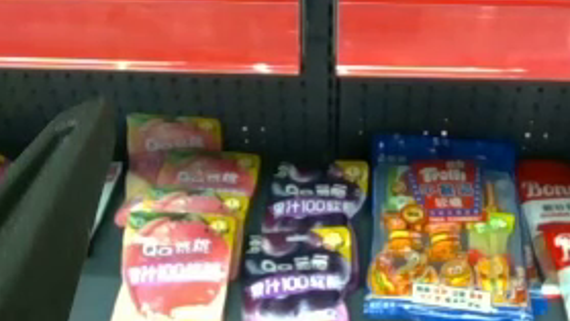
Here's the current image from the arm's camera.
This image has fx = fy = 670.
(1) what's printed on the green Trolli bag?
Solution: The Trolli bag is actually blue, and it shows colourful gummy candies with a red label.
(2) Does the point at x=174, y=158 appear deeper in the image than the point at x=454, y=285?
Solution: yes
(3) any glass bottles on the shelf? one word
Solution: No
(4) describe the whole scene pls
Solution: Bags of gummy candy are lined up in front of a dark perforated back panel, with red strips along the top. Pink peach-coloured packets are on the left, purple ones in the middle, then a blue Trolli bag and some red and white packaging at the right edge. A dark gripper finger sticks into view on the left.
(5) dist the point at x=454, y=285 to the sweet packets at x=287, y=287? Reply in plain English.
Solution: My estimate is 15.9 cm.
